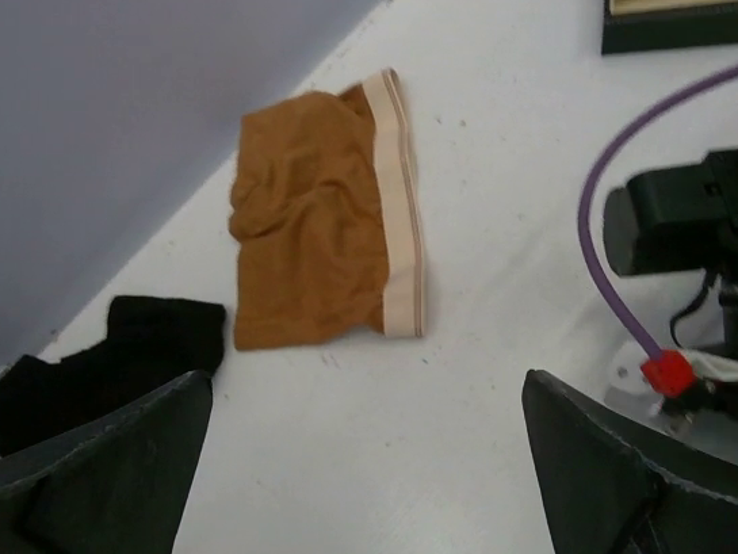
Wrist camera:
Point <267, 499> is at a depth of 46.5 cm.
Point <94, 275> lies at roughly 63.6 cm from the camera.
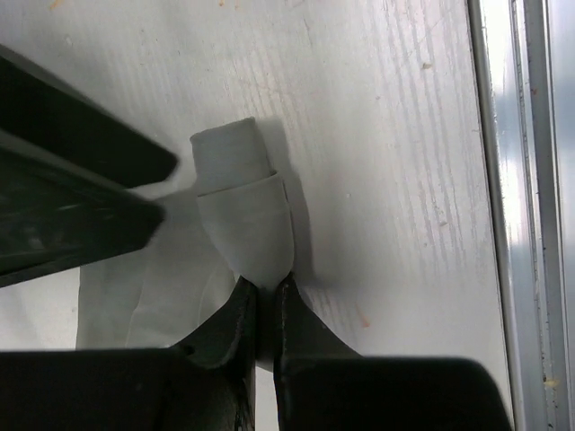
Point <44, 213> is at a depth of 8.1 cm.
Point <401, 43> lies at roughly 11.9 cm from the camera.
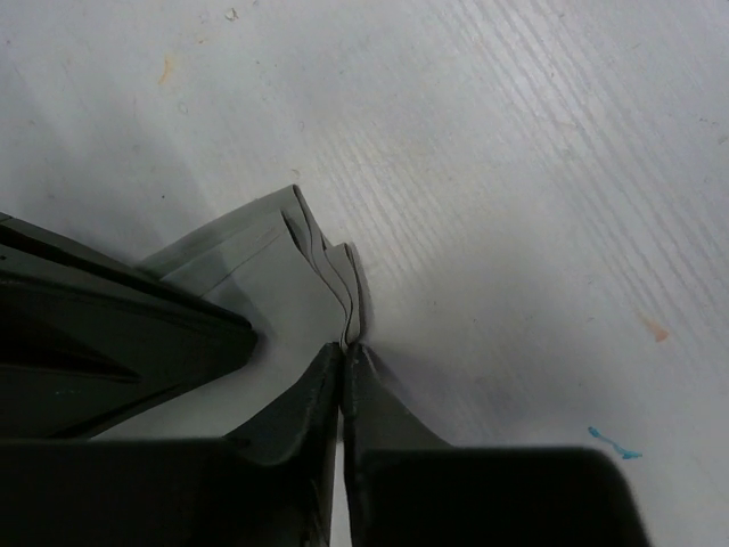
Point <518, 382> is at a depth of 13.8 cm.
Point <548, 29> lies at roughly 12.3 cm from the camera.
